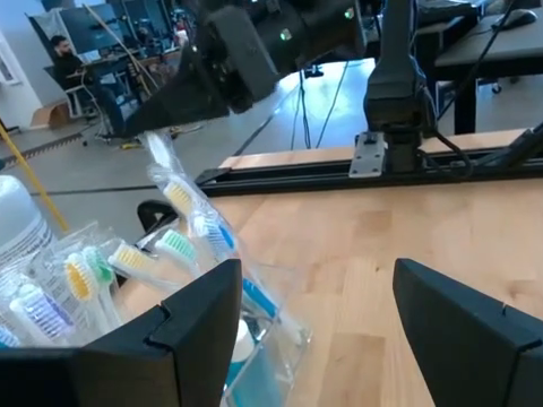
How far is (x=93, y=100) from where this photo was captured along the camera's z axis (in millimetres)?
4501

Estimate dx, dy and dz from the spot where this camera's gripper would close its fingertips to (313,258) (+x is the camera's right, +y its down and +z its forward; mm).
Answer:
(40, 48, 346)

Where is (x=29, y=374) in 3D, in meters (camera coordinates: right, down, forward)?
(-0.024, 0.017, 0.036)

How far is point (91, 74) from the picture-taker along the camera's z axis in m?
4.36

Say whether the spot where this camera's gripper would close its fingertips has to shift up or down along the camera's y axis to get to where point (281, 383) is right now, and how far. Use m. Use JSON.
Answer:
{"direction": "down", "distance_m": 0.127}

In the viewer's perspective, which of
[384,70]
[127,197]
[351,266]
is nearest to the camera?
[351,266]

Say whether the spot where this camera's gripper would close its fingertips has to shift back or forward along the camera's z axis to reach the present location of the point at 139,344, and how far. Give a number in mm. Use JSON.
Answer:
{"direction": "back", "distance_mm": 49}

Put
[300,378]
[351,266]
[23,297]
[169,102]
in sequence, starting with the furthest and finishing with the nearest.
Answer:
[351,266], [300,378], [169,102], [23,297]

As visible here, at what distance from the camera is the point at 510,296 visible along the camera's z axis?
33.3cm

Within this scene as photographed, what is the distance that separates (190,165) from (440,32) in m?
2.71

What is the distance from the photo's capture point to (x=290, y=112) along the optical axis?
4.10m

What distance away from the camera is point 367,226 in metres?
0.49

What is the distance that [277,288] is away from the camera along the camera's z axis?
1.381 ft

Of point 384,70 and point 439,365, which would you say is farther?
point 384,70

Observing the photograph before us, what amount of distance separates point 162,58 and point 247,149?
2.10 m

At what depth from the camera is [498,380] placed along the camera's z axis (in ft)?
0.20

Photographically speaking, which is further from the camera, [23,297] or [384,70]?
[384,70]

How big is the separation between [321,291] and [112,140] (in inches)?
192.41

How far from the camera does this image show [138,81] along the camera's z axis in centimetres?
462.1

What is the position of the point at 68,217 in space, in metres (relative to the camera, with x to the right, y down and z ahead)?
(-1.587, 0.111, 2.898)

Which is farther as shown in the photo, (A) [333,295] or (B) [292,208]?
(B) [292,208]

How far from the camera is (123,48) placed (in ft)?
14.40

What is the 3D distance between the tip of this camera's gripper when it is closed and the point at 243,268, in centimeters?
16.3

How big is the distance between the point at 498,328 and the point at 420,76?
1.620 feet

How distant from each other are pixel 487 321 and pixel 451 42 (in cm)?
111.7

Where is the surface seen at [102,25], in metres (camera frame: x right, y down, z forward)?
(-1.955, -2.063, 4.286)
